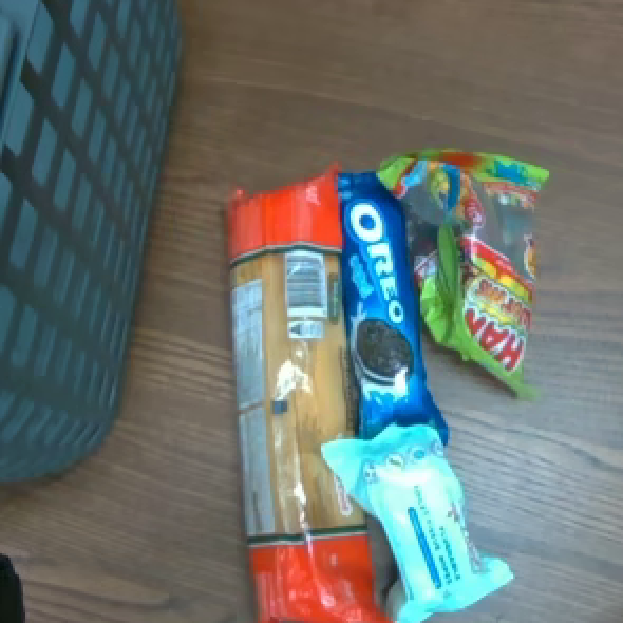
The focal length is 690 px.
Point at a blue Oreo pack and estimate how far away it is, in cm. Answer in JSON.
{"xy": [379, 290], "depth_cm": 44.8}
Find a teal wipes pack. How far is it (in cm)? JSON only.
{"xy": [393, 469], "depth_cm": 40.6}
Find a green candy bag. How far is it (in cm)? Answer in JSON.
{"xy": [467, 193], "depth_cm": 42.8}
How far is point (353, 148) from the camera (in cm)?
51.5
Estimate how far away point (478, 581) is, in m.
0.408
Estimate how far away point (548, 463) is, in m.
0.458
